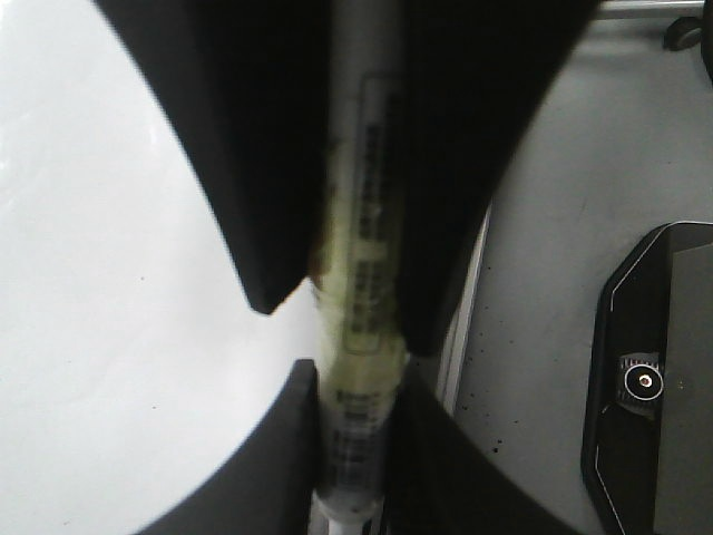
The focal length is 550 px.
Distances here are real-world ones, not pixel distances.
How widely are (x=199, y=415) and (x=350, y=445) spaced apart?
129 millimetres

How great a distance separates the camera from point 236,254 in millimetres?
71

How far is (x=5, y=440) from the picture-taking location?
182 millimetres

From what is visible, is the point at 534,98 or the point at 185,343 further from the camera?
the point at 185,343

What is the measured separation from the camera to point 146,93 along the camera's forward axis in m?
0.21

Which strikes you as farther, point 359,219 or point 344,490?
point 344,490

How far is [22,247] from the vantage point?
0.629 feet

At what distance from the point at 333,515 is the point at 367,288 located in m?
0.05

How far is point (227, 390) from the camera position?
0.20 meters

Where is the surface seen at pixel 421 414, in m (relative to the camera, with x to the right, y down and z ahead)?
(0.011, 0.028, 0.090)

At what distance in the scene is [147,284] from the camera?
202 mm

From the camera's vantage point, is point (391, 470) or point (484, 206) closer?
point (484, 206)

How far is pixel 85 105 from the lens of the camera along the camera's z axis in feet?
0.67

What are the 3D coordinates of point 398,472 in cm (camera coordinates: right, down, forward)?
(0.7, 3.7, 9.1)

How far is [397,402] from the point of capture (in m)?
0.09

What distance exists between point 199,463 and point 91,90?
143mm

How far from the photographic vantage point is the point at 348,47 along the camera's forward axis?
6.1cm

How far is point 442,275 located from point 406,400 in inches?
1.30

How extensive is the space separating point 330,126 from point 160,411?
0.540 feet

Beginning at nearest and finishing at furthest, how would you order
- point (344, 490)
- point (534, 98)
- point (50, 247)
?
point (534, 98) < point (344, 490) < point (50, 247)

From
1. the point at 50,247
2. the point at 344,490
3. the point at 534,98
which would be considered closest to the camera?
the point at 534,98

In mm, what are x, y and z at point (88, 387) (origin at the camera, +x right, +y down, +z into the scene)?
(-93, 49, 191)

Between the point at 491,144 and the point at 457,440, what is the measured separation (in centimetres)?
4.8
